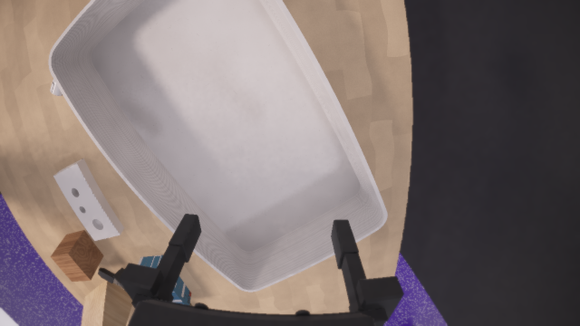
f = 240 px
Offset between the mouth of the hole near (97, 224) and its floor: 6 millimeters
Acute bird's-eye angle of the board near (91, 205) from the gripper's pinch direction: 74 degrees
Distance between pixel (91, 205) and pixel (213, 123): 146 millimeters
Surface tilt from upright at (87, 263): 0 degrees
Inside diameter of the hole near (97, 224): 14 millimeters
